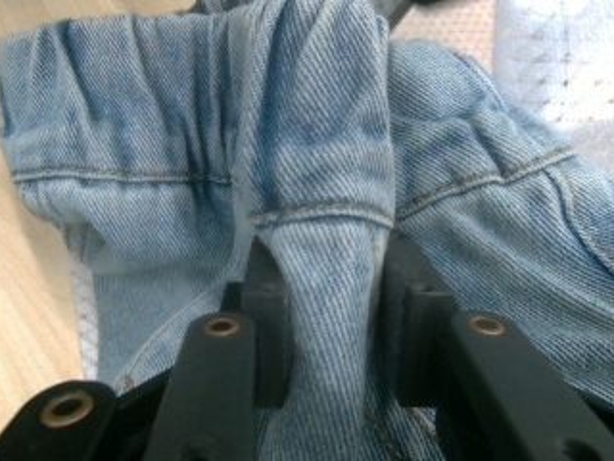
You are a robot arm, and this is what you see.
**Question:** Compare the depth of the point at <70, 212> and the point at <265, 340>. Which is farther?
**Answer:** point at <70, 212>

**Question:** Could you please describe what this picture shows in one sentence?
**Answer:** A black gripper is positioned around a bunched-up piece of blue denim clothing, with a light wood-look surface partly visible at the left.

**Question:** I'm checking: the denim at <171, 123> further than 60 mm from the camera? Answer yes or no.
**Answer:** yes

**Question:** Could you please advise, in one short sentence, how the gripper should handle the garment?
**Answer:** Please pinch the folded fabric firmly between the fingers and lift it slowly so it doesn't slip.

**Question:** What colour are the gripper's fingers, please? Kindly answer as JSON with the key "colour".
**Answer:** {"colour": "black"}

